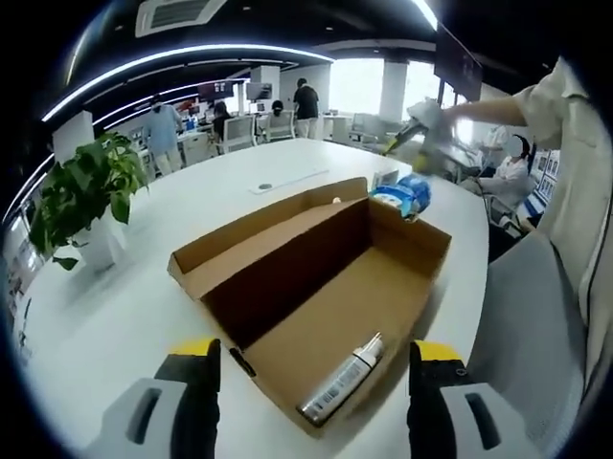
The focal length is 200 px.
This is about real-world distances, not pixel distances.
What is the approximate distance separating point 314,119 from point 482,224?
11.172 ft

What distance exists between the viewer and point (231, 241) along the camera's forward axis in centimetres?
32.4

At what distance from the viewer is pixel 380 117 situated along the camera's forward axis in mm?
3767

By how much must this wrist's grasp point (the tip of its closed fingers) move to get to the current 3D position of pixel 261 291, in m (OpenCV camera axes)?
(-0.058, -0.003, 0.094)

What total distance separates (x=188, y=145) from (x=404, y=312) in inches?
123.68

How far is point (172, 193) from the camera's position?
0.552 metres

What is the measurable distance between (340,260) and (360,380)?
19.3 centimetres

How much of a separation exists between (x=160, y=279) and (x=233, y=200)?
0.950 feet

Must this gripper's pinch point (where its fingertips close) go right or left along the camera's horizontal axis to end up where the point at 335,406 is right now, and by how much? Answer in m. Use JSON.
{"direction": "right", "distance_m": 0.020}

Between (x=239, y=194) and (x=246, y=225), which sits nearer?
(x=246, y=225)

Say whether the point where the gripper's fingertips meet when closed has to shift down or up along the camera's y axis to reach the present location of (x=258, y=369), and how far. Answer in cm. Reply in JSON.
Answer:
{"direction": "down", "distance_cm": 8.3}

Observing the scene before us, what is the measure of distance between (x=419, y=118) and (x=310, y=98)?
3188 millimetres

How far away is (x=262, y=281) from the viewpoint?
215 millimetres

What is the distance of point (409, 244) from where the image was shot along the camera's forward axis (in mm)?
303

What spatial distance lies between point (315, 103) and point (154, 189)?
3168 mm

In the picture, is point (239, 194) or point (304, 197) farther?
point (239, 194)

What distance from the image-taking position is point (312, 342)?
0.722 feet

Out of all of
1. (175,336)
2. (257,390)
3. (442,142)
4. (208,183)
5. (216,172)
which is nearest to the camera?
(257,390)

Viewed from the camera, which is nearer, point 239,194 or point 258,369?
point 258,369

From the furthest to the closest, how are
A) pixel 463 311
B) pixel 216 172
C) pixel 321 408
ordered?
pixel 216 172 > pixel 463 311 > pixel 321 408

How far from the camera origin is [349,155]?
86.9cm

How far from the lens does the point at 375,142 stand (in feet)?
8.560

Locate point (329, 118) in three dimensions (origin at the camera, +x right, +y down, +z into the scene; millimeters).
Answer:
(315, -2980, 3867)

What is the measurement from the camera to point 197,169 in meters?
0.735

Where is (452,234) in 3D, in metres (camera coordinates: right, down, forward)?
(0.332, -0.036, 0.409)

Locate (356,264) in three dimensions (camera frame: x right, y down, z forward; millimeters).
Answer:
(66, 24, 323)

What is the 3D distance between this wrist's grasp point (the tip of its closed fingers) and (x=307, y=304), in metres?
0.141
